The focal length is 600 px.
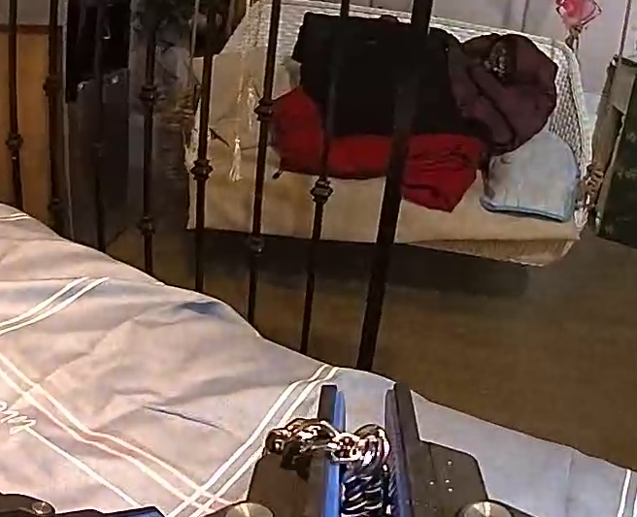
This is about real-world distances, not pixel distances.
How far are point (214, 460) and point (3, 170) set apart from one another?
3.303 feet

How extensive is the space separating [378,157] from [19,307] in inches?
43.41

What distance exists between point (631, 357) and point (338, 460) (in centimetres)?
172.9

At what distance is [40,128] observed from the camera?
44.48 inches

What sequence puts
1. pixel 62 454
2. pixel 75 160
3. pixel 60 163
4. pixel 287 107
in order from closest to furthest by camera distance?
pixel 62 454 < pixel 60 163 < pixel 75 160 < pixel 287 107

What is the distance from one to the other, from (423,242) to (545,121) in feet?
1.96

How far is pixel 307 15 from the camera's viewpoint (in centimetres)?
172.0

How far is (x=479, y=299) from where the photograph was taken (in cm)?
179.4

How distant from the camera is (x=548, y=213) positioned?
4.740 ft

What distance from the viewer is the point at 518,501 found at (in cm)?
44.1

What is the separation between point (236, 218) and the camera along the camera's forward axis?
156.3 centimetres

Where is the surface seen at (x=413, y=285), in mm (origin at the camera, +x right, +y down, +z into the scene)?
(293, 85, 1840)

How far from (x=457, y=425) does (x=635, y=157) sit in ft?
6.65

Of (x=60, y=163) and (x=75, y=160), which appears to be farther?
(x=75, y=160)

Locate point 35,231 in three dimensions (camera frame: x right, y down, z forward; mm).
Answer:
(-403, -37, 781)

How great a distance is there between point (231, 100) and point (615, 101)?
1586 mm

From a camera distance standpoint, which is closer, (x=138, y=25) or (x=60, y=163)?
(x=60, y=163)

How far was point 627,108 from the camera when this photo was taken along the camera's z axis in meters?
2.07

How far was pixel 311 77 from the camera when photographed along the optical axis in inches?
66.28

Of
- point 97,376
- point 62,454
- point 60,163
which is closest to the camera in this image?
point 62,454

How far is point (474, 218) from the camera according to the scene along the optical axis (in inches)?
57.87

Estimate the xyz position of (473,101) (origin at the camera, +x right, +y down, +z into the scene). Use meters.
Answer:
(0.436, -0.447, 1.614)

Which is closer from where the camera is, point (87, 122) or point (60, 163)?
point (60, 163)
